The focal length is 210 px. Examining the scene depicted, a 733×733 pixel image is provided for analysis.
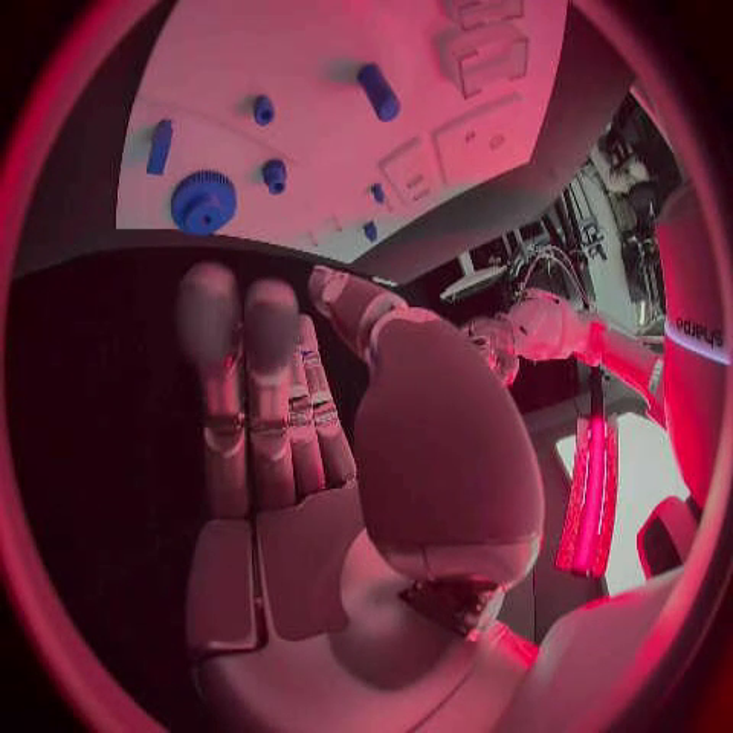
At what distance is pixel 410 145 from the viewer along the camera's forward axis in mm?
163

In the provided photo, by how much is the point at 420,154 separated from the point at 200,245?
10.28 inches

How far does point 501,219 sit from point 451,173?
346mm

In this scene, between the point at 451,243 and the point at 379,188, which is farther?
the point at 451,243

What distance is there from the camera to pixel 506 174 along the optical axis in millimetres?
239

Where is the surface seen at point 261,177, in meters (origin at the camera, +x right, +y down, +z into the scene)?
(-0.090, -0.138, 0.145)

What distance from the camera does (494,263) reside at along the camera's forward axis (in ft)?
4.472

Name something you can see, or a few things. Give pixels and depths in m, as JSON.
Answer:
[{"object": "gear", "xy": [202, 200], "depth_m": 0.116}]

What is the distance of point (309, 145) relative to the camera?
0.132 metres

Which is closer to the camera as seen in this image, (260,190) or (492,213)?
(260,190)

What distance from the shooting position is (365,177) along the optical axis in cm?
20.0

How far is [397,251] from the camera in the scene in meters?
0.447

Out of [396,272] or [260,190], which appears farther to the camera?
[396,272]

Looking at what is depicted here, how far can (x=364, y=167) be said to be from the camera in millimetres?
182

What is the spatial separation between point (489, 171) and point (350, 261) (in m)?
0.293

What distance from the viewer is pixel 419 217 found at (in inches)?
12.86

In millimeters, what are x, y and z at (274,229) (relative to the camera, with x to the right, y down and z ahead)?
(-108, -137, 222)

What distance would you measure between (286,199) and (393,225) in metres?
0.204
